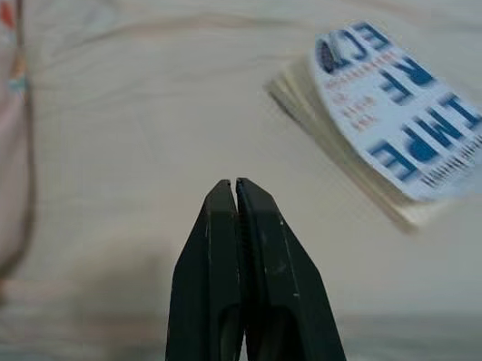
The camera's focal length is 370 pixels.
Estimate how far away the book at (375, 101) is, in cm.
31.9
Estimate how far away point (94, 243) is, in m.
0.340
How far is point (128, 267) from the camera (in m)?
0.329
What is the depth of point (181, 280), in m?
0.071
